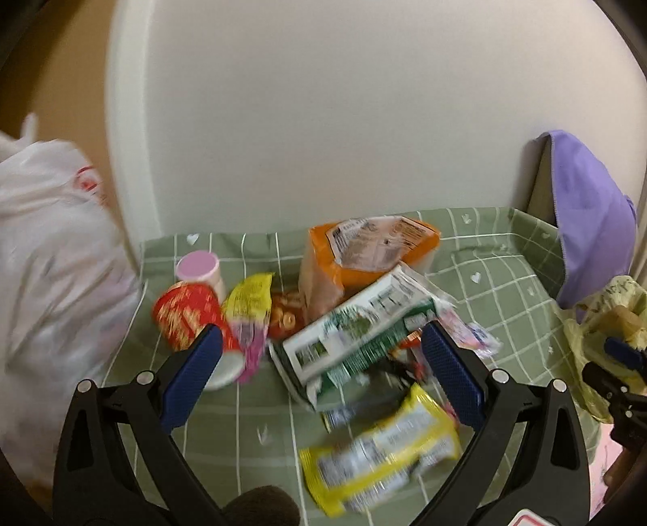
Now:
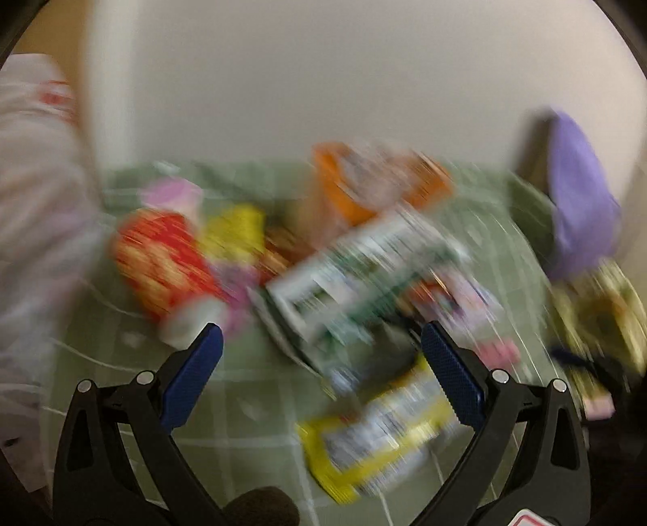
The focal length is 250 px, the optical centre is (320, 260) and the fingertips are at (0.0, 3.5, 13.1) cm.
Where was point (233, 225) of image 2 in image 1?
[248, 290]
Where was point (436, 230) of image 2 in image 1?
[419, 285]
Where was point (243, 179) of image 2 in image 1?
[257, 245]
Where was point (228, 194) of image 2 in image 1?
[245, 259]
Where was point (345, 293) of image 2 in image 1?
[337, 343]
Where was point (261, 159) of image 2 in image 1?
[271, 227]
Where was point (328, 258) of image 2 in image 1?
[325, 315]
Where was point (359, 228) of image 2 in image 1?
[350, 290]
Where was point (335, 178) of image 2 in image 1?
[328, 252]
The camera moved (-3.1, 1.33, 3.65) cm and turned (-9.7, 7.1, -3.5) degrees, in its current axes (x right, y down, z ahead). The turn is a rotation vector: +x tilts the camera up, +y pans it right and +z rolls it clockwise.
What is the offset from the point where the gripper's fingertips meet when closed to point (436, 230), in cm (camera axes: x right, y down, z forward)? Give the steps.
Match in image 1: (419, 285)
Lens distortion: too large to triangulate
Depth by eye: about 18.7 cm
Right of the camera: about 9.5 cm
Down from the camera: about -2.4 cm
From the fingertips = (right, down, depth) - fingertips = (9.5, -2.4, 18.7) - (0.0, 3.5, 13.1) = (9.5, -5.9, 5.6) cm
Between the fingers? no
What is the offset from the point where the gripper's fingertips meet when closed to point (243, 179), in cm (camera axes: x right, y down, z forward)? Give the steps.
Match in image 1: (257, 245)
Lens distortion: too large to triangulate
Depth by eye: about 24.0 cm
Right of the camera: about -7.9 cm
Down from the camera: about -8.3 cm
From the fingertips = (right, down, depth) - fingertips = (-7.9, -8.3, 24.0) - (0.0, 3.5, 13.1) = (-7.9, -11.8, 10.9) cm
Between the fingers? no
